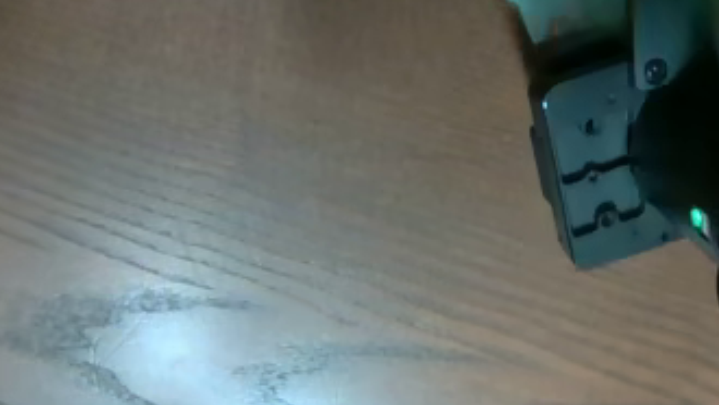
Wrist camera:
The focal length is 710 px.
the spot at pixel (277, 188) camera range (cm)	30.5
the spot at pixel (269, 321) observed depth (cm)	31.2
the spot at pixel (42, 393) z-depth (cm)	30.8
